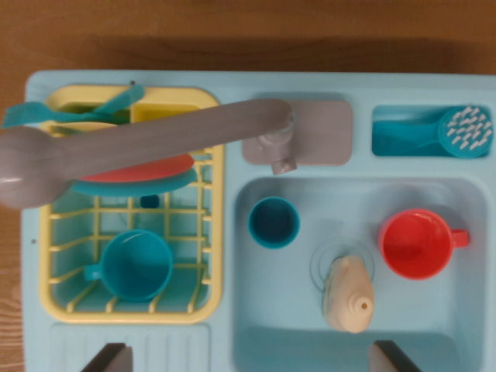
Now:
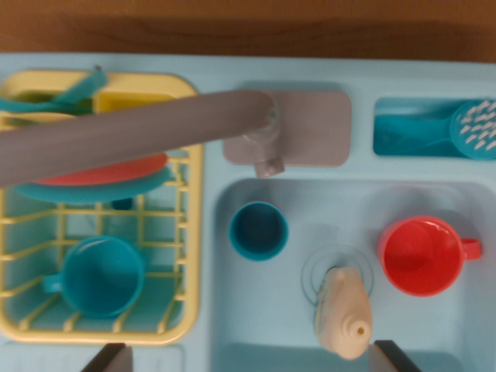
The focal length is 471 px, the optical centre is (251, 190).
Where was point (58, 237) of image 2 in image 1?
[94, 233]
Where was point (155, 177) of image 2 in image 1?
[183, 176]
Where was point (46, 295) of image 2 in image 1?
[87, 282]
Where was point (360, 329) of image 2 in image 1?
[364, 304]
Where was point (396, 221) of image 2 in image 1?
[393, 214]
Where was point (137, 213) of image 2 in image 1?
[164, 211]
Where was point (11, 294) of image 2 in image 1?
[58, 280]
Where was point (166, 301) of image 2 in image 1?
[192, 286]
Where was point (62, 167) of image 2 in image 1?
[139, 160]
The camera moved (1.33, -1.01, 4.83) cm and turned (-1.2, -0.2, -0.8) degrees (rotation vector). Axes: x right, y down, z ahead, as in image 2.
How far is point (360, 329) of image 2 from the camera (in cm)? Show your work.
In image 1: (364, 304)
Lens distortion: small
With the camera's turn undone = (364, 304) rotated by (1.2, 0.2, 0.8) degrees = (364, 295)
Shift in y = 295 - 329 = -34 px
Pixels from centre = 295 - 190 = 105 px
Depth = (focal length · move down - pixels from centre · move ahead) / shift = (471 · (-1.01) - 105 · 4.83) / (-34) = (-475.71 - 507.15) / (-34) = -982.86 / (-34) = 28.9 cm
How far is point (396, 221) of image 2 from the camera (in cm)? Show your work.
In image 1: (393, 214)
Lens distortion: small
With the camera's turn undone = (393, 214) rotated by (1.2, 0.2, 0.8) degrees = (394, 206)
Shift in y = 206 - 221 = -15 px
Pixels from centre = 206 - 190 = 16 px
Depth = (focal length · move down - pixels from centre · move ahead) / shift = (471 · (-1.01) - 16 · 4.83) / (-15) = (-475.71 - 77.28) / (-15) = -552.99 / (-15) = 36.9 cm
